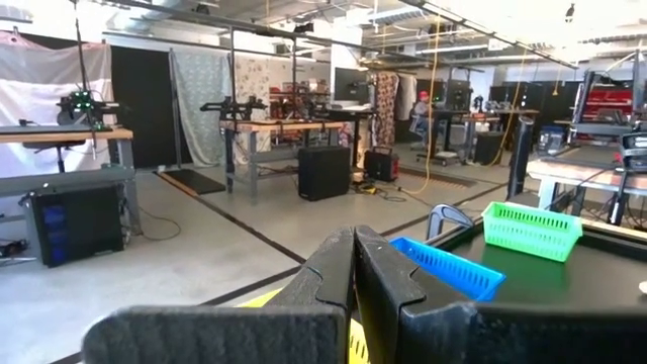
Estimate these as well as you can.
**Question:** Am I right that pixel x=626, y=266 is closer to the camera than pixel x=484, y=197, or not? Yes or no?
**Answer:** Yes

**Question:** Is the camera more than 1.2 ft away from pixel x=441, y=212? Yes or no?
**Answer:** Yes

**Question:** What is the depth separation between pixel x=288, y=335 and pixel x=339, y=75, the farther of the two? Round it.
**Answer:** 14 ft

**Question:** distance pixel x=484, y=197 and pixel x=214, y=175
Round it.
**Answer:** 12 ft

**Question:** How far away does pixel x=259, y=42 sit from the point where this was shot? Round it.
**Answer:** 16 ft

